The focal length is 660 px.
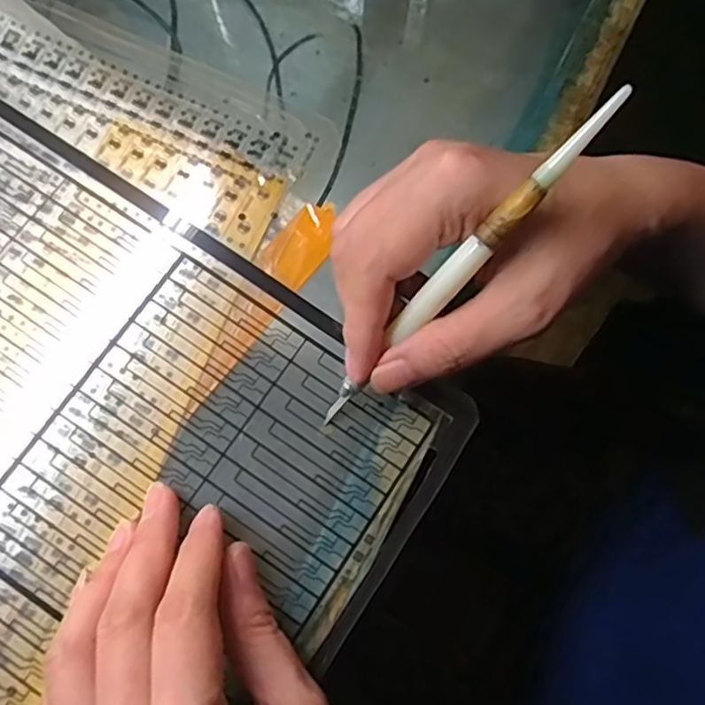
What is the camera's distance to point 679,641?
37.5 centimetres

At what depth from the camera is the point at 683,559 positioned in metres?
0.382

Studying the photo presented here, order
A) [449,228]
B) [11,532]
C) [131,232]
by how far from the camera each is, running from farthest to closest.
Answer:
[131,232] > [11,532] > [449,228]

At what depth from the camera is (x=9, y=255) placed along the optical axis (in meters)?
0.268

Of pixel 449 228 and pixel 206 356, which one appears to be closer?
pixel 449 228

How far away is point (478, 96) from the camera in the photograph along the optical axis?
505mm

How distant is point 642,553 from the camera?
397 millimetres

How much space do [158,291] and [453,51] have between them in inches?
13.89

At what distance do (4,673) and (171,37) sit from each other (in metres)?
0.451

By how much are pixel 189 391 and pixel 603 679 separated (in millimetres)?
312

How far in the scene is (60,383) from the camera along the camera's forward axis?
0.254 meters

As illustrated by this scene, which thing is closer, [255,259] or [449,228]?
[449,228]

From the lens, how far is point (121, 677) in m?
0.195

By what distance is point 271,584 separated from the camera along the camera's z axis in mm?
242

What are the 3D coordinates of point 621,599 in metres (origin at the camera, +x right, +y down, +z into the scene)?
(0.162, 0.149, 0.398)

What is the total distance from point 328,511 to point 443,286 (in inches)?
3.72

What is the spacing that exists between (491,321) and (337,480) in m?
0.084

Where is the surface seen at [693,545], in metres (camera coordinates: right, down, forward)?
(0.196, 0.111, 0.379)

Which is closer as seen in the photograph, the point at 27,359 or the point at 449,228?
the point at 449,228

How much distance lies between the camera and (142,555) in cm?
22.0

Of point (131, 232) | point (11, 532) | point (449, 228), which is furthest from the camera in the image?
point (131, 232)

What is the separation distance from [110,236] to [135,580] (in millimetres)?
137

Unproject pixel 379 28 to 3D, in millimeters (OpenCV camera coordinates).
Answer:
(21, -248, 505)
